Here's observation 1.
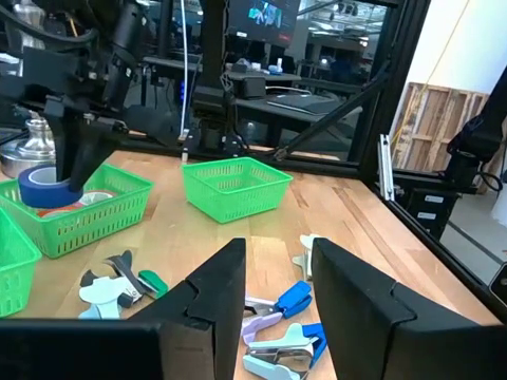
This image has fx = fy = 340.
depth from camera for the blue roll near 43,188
I'd say 34.7 cm.
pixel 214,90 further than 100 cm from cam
no
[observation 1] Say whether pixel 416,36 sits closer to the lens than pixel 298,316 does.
no
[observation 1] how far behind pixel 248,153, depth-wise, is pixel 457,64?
Estimated 229.4 cm.
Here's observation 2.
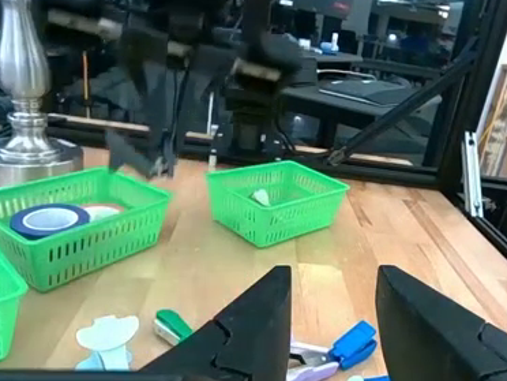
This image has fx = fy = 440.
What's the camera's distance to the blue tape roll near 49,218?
Roughly 42.1 cm.
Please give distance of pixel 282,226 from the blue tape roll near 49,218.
Estimated: 24.0 cm.
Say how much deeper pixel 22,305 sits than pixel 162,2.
About 5.4 cm further away.
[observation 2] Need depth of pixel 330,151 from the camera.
Maybe 76.0 cm.
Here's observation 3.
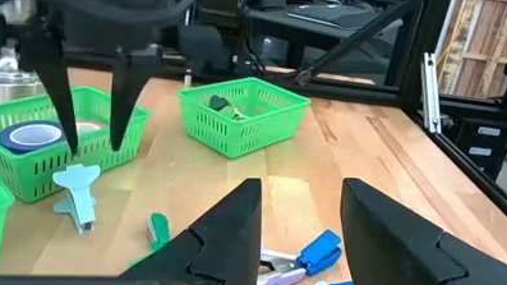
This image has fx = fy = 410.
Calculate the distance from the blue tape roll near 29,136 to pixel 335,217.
roughly 31.4 cm
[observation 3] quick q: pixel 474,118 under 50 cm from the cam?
no
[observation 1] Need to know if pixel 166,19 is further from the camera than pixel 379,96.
yes
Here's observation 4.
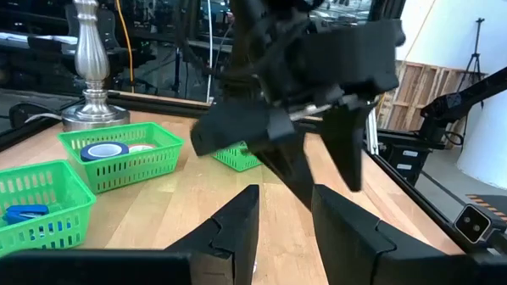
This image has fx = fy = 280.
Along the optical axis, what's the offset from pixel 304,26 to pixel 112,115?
Around 38.9 cm, I think.
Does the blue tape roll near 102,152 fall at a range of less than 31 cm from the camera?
no
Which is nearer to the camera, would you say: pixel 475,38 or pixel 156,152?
Pixel 156,152 is closer to the camera.
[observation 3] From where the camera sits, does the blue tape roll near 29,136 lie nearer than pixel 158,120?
yes
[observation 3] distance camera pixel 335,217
Around 42.8 cm.
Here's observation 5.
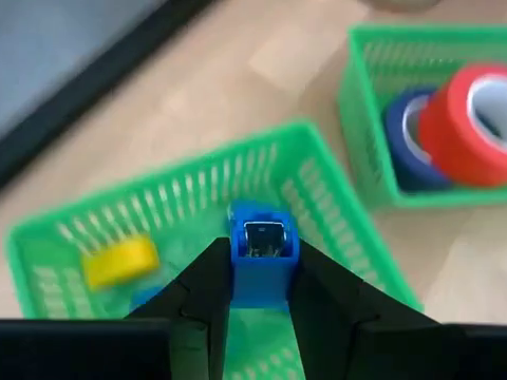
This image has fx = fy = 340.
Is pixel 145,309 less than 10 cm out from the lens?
yes
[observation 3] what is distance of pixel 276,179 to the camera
Close to 48.1 cm.
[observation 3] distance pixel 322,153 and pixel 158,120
Roughly 23.0 cm in a straight line.
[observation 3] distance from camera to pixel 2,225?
Roughly 29.3 cm from the viewpoint.
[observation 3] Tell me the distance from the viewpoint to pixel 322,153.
Estimated at 56.1 cm.
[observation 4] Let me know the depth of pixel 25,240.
Depth: 25.5 cm.
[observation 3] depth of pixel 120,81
Around 31.3 cm.
